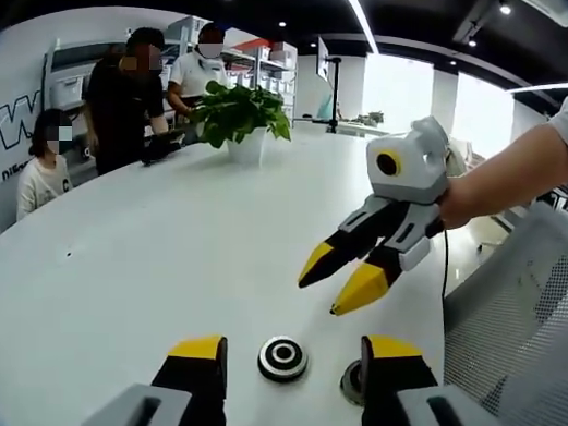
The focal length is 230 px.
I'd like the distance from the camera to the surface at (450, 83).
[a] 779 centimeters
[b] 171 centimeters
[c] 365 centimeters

[c]

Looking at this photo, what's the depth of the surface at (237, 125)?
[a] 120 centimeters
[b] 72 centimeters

[b]

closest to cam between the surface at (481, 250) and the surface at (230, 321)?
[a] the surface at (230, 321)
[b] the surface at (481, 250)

[a]

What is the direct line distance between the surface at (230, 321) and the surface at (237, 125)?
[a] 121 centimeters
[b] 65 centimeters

[b]

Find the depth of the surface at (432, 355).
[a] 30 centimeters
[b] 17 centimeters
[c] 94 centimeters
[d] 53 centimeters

[b]

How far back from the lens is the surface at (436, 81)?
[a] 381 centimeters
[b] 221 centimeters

[a]

